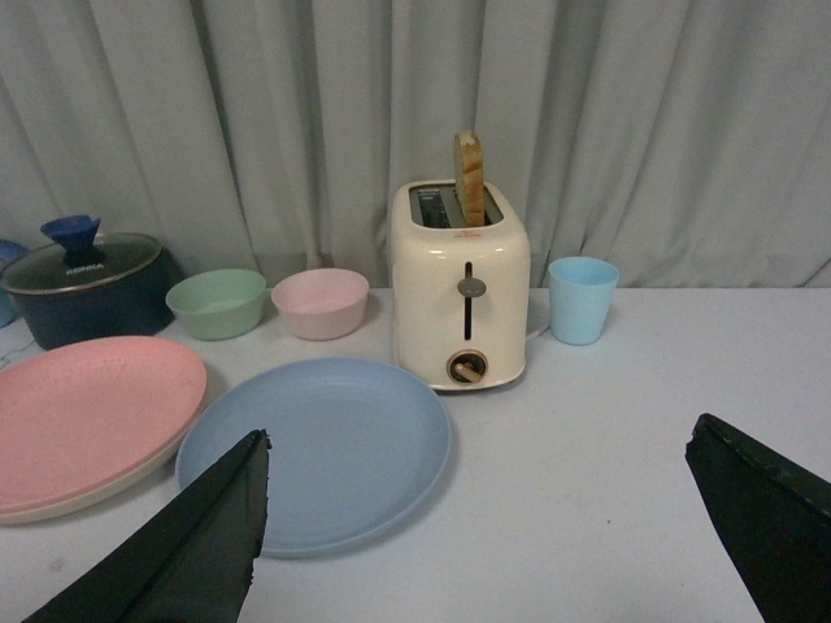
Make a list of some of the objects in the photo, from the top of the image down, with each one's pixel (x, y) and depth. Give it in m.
gray curtain: [673, 143], 0.582 m
bread slice: [468, 148], 0.489 m
dark blue pot: [121, 286], 0.579 m
blue cup: [581, 288], 0.553 m
cream toaster: [461, 290], 0.435 m
pink bowl: [316, 304], 0.674 m
green bowl: [225, 304], 0.679 m
blue cup: [8, 312], 0.663 m
pink plate: [82, 423], 0.489 m
blue plate: [357, 444], 0.458 m

